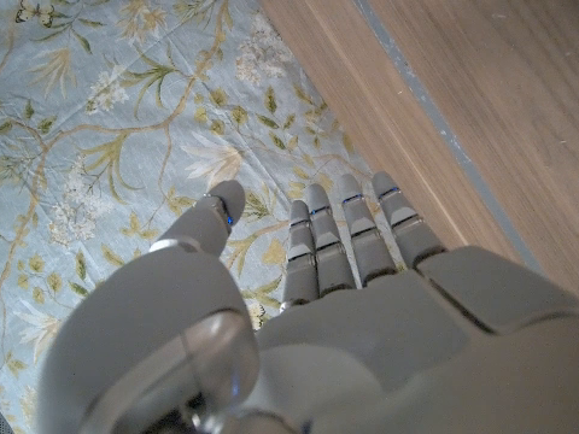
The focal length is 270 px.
**The spot at pixel (134, 65) — depth? A rough figure will do.**
0.55 m

**camera to the spot at pixel (60, 252) distance pls
A rough figure will do.**
0.53 m

**The spot at pixel (205, 78) is less than 0.7 m from camera, true? Reply YES or NO.**
YES

**From where this photo was taken, how far away is the spot at pixel (53, 54)? A rough figure will do.**
0.57 m

